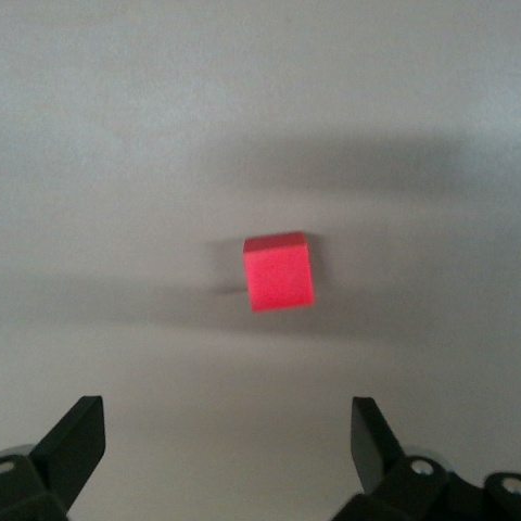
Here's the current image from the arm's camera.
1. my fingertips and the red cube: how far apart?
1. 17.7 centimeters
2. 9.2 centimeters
2.
